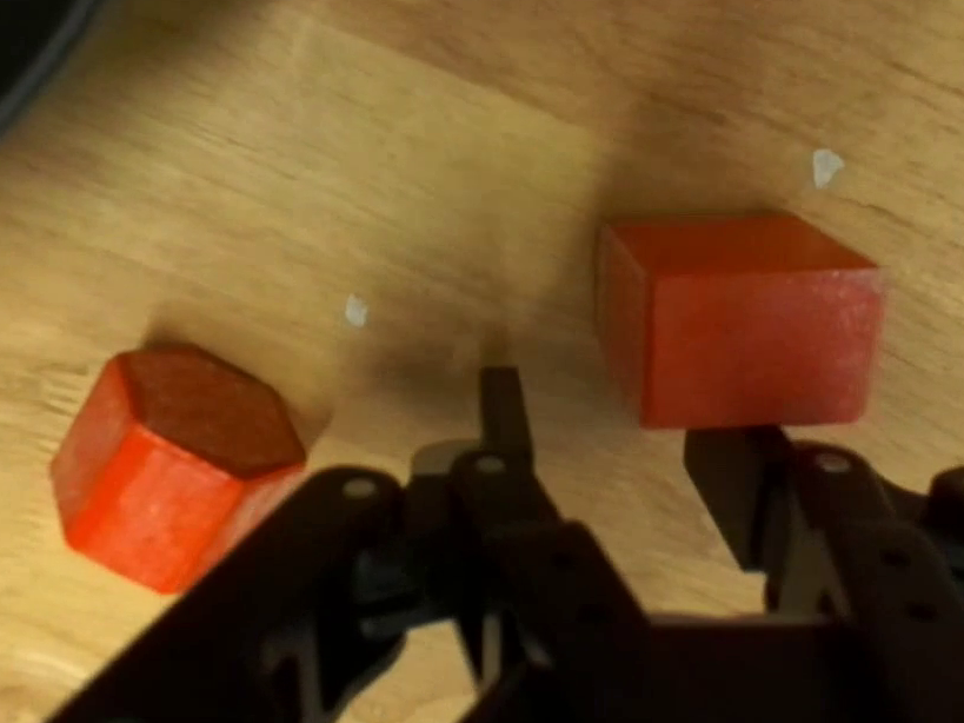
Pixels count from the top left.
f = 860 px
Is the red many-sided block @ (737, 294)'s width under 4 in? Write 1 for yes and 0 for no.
1
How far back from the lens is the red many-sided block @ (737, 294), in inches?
Somewhere near 5.0 in.
